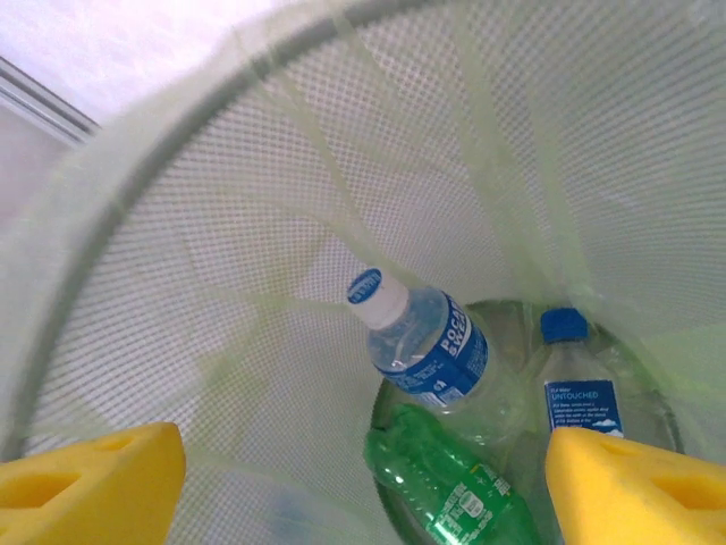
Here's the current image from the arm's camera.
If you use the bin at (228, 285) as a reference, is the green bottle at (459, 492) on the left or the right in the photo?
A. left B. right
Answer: B. right
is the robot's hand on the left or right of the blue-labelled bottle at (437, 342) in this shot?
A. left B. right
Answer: A. left
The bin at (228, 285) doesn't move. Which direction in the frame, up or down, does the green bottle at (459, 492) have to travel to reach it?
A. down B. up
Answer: B. up
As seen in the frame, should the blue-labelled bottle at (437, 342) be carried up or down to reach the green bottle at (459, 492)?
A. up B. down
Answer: B. down
